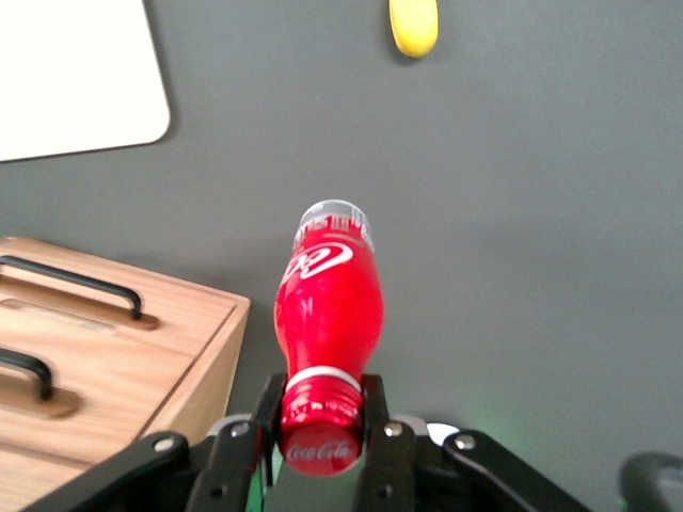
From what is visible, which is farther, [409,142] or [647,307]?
[647,307]

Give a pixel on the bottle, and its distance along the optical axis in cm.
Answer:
[328, 309], 15.5 cm

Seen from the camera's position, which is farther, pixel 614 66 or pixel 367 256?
pixel 614 66

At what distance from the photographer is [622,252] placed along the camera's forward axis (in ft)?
1.800

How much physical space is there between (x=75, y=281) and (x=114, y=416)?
182 millimetres

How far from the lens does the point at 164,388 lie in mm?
377

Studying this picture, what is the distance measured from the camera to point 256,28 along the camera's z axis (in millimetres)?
476

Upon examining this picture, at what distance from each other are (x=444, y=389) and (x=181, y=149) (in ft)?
1.643

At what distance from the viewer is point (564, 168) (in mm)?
517

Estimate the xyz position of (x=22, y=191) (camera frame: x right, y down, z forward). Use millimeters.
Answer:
(-429, -87, 540)

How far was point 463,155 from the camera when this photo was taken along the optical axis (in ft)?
1.689

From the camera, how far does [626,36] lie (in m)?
0.471

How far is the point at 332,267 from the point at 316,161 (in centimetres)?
37.2

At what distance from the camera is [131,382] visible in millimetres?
371

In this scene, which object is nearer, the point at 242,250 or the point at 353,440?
the point at 353,440

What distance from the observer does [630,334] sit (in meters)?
0.586

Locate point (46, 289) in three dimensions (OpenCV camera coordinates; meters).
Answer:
(-0.335, 0.037, 0.454)

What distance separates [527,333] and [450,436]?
540 millimetres
